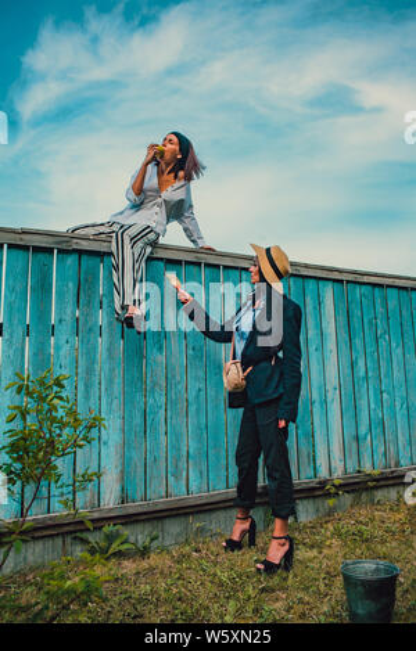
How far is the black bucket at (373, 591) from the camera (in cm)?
258.8
